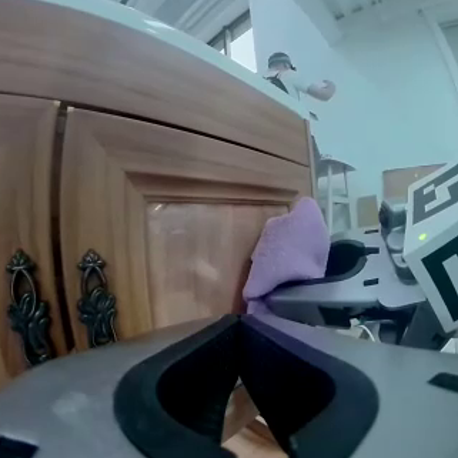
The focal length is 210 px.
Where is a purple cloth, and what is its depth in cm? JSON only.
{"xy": [294, 243], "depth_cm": 17.2}
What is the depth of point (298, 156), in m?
0.264
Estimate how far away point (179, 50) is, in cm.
14.7
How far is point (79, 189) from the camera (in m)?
0.099
